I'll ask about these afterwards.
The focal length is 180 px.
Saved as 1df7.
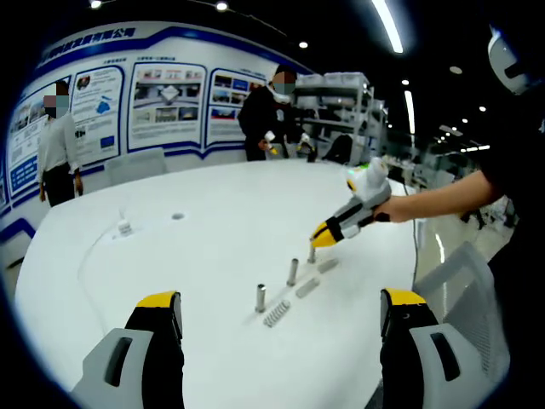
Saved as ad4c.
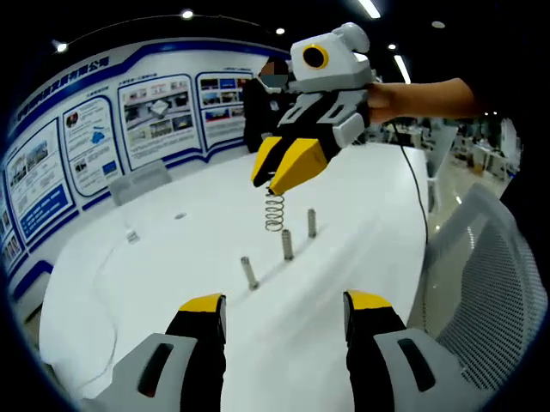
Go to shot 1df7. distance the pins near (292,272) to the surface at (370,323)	166 millimeters
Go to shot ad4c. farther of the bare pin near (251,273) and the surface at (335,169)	the surface at (335,169)
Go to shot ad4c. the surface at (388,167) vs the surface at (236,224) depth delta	288 millimeters
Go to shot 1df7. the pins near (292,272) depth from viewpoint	292 millimeters
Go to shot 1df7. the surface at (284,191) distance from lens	781 millimeters
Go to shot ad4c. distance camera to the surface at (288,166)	125 millimeters
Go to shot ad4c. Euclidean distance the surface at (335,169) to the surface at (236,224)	506 millimeters
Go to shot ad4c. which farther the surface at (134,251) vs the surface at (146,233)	the surface at (146,233)
